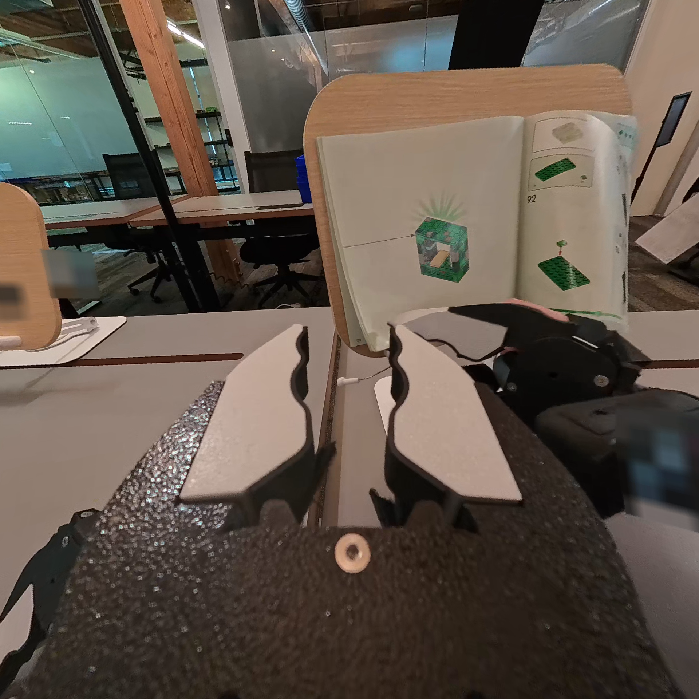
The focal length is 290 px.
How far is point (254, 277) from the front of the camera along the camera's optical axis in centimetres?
283.7

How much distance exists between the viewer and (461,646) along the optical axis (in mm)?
40

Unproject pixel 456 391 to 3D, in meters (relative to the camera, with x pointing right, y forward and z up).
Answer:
(0.033, 0.090, -0.013)

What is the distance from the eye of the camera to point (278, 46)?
2.79 meters

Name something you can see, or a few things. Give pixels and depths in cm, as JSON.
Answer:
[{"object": "instruction booklet", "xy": [423, 226], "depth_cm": 26.6}, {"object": "shiny metal rivet", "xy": [352, 553], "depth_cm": 5.2}]

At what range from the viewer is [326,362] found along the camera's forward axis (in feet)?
1.54

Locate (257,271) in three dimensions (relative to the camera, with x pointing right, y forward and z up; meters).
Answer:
(-0.935, 2.971, 0.795)

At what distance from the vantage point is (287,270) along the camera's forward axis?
87.04 inches

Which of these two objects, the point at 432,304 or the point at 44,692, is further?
the point at 432,304

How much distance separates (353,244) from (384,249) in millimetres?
29

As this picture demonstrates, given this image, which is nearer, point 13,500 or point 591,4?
point 13,500

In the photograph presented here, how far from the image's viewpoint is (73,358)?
1.725ft

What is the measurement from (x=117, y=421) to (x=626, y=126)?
68.2 centimetres

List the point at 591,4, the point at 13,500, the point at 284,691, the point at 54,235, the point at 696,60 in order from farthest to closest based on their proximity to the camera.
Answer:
1. the point at 696,60
2. the point at 591,4
3. the point at 54,235
4. the point at 13,500
5. the point at 284,691

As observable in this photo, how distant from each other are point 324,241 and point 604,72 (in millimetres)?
316

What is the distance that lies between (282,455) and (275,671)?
0.04 meters

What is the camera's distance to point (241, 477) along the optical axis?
65 millimetres

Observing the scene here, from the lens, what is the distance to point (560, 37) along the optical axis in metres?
2.72
